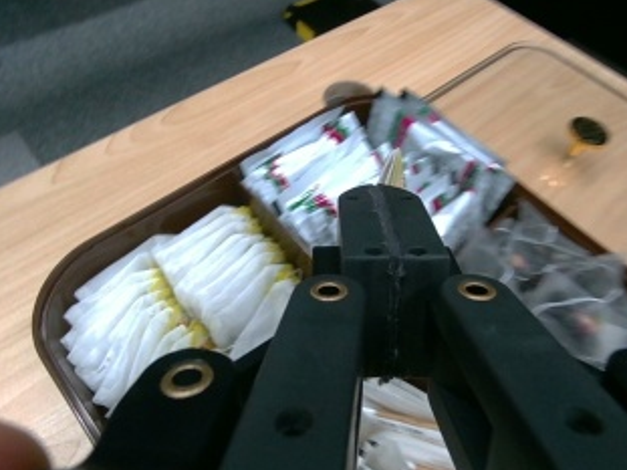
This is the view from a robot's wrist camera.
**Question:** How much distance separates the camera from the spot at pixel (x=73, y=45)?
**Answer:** 1476 mm

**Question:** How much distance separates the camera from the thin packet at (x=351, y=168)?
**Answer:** 271 mm

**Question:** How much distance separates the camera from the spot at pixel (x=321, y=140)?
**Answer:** 277 mm

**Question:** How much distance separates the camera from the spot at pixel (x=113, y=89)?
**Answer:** 1380 mm

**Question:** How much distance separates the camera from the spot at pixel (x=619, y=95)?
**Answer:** 409 mm

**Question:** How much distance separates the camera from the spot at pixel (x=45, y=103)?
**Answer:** 1329 mm

